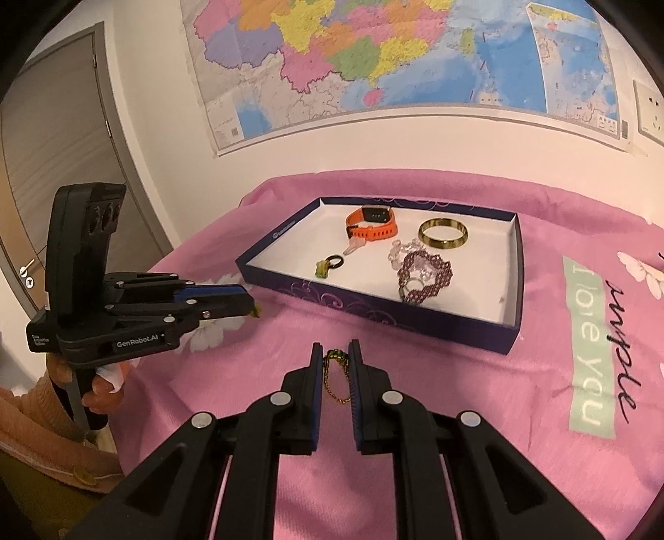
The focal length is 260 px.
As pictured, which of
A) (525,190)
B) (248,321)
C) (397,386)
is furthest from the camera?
(525,190)

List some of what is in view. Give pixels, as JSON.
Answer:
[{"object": "thin gold chain", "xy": [334, 380]}]

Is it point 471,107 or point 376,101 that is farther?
point 376,101

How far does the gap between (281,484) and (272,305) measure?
178 mm

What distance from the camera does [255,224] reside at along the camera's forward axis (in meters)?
0.455

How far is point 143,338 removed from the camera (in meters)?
0.112

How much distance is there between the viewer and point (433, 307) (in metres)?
0.208

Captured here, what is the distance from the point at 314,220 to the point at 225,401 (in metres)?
0.295

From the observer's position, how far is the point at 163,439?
0.153 meters

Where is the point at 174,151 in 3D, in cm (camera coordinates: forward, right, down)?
(74.0, -61.7, -52.6)

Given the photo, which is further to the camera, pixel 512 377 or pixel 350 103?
pixel 350 103

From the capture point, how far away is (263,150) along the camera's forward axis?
530 millimetres

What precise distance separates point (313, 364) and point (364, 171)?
1.342ft

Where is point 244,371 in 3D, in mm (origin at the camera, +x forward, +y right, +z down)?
(201, -77, 73)

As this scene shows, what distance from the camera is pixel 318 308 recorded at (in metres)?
0.242

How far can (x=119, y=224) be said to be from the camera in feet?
3.013

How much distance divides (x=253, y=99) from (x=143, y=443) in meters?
0.636

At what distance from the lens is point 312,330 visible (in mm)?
222
